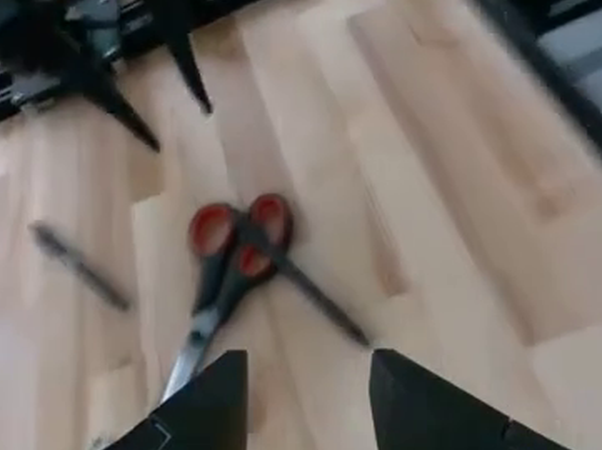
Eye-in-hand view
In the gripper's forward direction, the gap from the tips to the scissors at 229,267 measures 26.1 centimeters.
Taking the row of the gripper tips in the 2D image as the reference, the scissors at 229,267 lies above it.
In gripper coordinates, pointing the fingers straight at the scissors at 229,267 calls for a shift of 4.0 centimeters left and 6.2 centimeters down.
